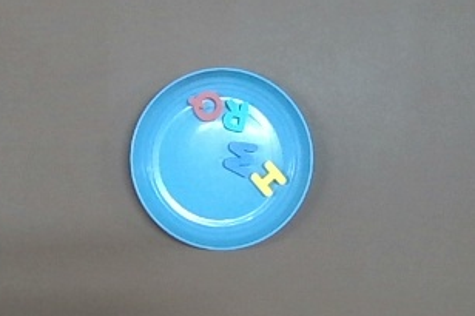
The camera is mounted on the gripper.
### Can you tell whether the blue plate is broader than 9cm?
yes

